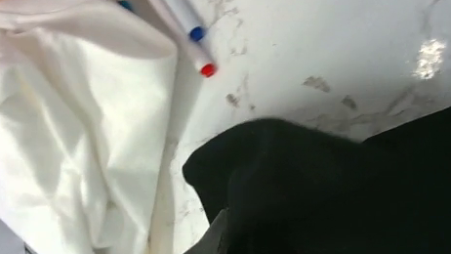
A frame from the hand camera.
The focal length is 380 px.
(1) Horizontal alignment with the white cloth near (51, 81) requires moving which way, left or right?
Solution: left
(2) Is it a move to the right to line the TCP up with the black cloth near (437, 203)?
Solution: yes
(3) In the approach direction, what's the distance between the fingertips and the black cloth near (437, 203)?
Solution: 16 mm
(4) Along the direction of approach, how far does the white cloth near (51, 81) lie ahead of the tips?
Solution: 114 mm
